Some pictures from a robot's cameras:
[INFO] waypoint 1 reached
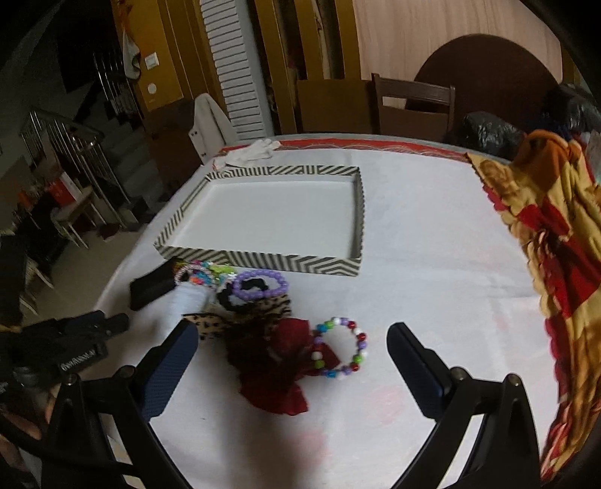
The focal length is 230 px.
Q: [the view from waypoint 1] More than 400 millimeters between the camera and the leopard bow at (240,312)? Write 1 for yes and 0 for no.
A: 0
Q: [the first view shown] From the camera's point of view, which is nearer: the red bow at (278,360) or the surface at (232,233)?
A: The red bow at (278,360) is closer to the camera.
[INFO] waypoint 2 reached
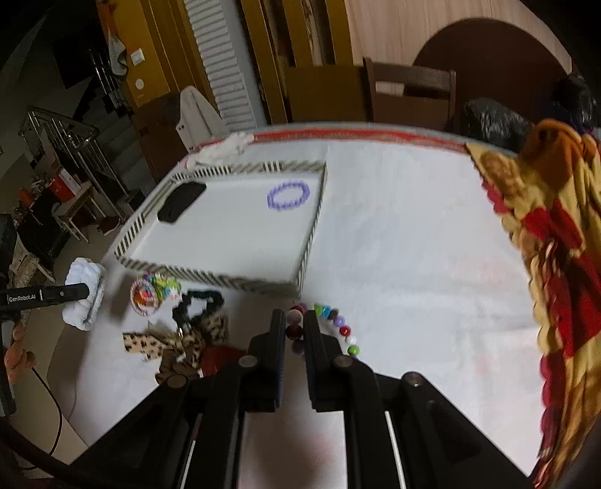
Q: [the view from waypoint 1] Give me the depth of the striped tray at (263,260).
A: It's about 301 millimeters away.
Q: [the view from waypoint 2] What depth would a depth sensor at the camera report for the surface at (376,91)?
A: Looks like 665 millimeters.
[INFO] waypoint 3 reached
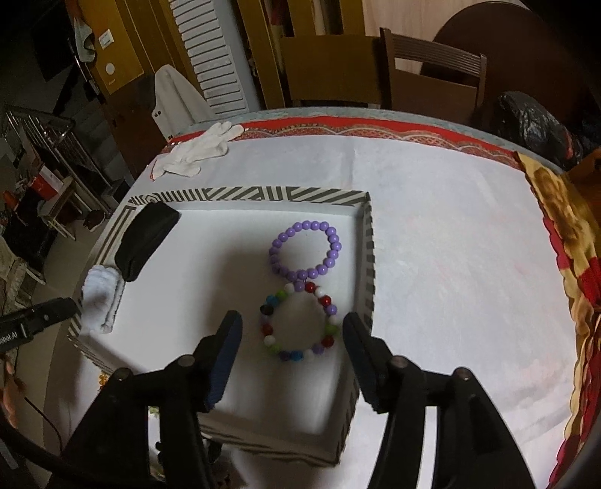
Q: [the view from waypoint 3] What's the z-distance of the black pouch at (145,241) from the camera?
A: That's 241 millimeters.
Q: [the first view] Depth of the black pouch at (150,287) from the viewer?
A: It's roughly 298 millimeters from the lens.
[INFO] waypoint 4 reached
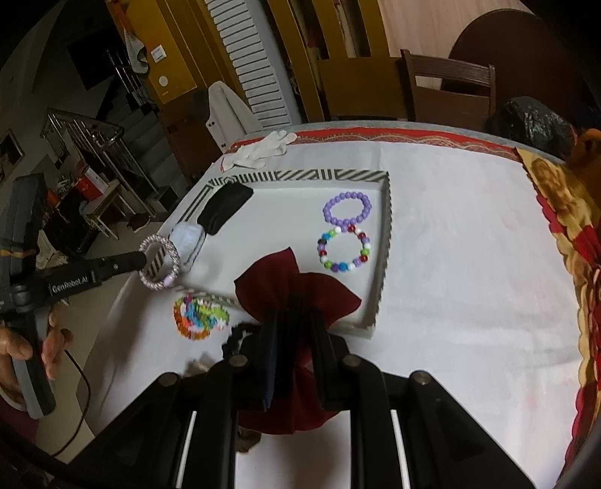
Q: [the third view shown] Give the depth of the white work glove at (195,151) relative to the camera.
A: About 359 millimeters.
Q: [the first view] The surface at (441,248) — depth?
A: The depth is 297 millimeters.
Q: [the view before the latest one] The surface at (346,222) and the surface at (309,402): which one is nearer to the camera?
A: The surface at (309,402) is nearer.
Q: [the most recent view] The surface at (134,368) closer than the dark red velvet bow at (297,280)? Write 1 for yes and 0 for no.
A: 0
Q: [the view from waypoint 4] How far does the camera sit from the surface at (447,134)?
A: The surface at (447,134) sits about 378 millimeters away.
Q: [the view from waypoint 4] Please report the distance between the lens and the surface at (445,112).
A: I'd estimate 583 millimeters.
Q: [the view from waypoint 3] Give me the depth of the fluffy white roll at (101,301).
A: I'd estimate 203 millimeters.
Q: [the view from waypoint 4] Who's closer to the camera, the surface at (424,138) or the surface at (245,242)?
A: The surface at (245,242), it seems.
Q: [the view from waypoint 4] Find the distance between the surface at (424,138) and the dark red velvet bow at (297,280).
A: approx 468 millimeters
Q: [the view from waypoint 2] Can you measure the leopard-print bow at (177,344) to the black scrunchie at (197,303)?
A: Best guess: 63 millimeters.
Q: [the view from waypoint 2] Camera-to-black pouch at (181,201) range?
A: 380 millimeters.
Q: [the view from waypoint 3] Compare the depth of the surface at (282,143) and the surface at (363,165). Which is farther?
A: The surface at (282,143) is more distant.
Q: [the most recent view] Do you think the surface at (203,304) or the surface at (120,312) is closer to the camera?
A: Going with the surface at (203,304).
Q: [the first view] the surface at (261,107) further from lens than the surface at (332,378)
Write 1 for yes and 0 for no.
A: 1
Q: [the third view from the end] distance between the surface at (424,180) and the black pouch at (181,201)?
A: Best guess: 441 millimeters.
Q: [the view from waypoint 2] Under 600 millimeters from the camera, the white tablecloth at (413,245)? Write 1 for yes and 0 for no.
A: 1
